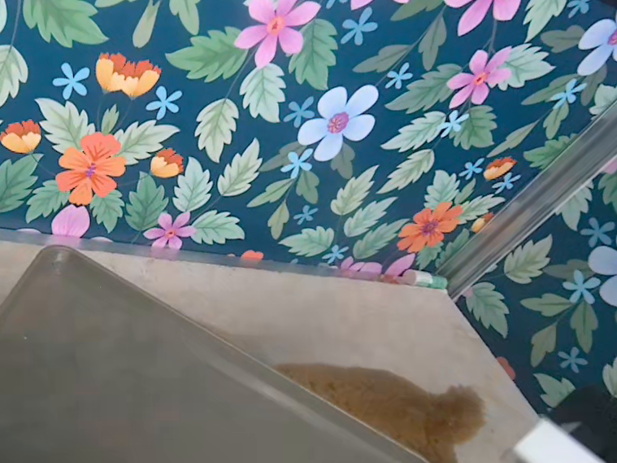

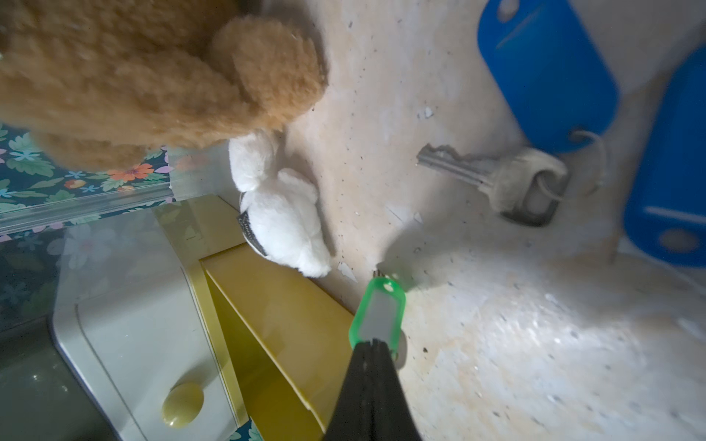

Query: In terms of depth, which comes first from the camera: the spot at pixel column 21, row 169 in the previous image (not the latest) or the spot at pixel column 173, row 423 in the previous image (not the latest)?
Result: the spot at pixel column 173, row 423 in the previous image (not the latest)
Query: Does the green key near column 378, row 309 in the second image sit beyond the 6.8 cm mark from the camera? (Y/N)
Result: Y
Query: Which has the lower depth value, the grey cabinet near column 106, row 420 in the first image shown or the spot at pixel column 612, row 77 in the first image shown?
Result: the grey cabinet near column 106, row 420 in the first image shown
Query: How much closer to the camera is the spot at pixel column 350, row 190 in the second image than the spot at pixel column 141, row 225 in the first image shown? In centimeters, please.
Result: 46.2 cm
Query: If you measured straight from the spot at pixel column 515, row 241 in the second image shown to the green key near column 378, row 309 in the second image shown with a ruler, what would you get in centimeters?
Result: 6.4 cm
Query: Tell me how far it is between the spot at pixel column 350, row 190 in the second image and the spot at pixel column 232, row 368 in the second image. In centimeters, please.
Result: 22.0 cm
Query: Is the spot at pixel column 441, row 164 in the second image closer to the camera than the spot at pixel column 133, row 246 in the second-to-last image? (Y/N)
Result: Y
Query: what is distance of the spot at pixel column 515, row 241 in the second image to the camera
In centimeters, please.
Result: 8.9 cm
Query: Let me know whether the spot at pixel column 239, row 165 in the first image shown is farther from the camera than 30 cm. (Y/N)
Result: Y
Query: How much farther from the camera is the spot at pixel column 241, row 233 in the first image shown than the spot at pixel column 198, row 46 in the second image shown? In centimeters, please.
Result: 58.4 cm
